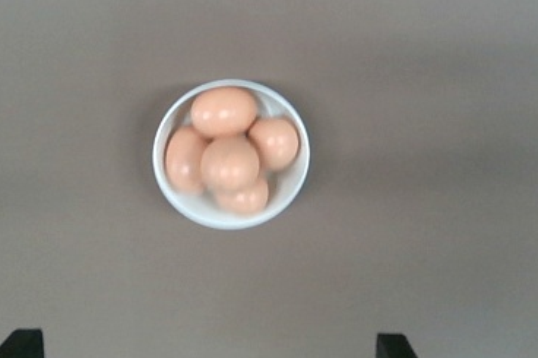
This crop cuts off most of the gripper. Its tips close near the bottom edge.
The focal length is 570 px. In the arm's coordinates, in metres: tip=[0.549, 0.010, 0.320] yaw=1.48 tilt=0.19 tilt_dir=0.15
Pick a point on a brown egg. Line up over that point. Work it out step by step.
Brown egg: at (224, 111)
Where the gripper would land: (217, 115)
Gap right in the picture ≈ 0.005 m
Gap up in the picture ≈ 0.002 m
Picture right, in the arm's axes = (cos(yaw), sin(yaw)) = (cos(1.48), sin(1.48)) = (0.091, 0.996)
Picture up, in the arm's axes = (-sin(yaw), cos(yaw)) = (-0.996, 0.091)
Move = gap right × picture right + gap up × picture up = 0.005 × (0.091, 0.996) + 0.002 × (-0.996, 0.091) = (-0.002, 0.005) m
Goal = tip + move = (0.549, 0.010) + (-0.002, 0.005) = (0.547, 0.015) m
Distance to move = √((-0.002)² + 0.005²) = 0.005 m
Lined up to begin with (within 0.02 m)? 0.005 < 0.02, so yes
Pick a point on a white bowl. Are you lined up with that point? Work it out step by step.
White bowl: at (201, 209)
Where the gripper would land: (217, 115)
Gap right in the picture ≈ -0.016 m
Gap up in the picture ≈ -0.081 m
Picture right, in the arm's axes = (cos(yaw), sin(yaw)) = (cos(1.48), sin(1.48)) = (0.091, 0.996)
Picture up, in the arm's axes = (-sin(yaw), cos(yaw)) = (-0.996, 0.091)
Move = gap right × picture right + gap up × picture up = -0.016 × (0.091, 0.996) + (-0.081) × (-0.996, 0.091) = (0.079, -0.023) m
Goal = tip + move = (0.549, 0.010) + (0.079, -0.023) = (0.628, -0.013) m
Distance to move = √(0.079² + (-0.023)²) = 0.082 m
Lined up (within 0.02 m)? 0.082 ≥ 0.02, so no
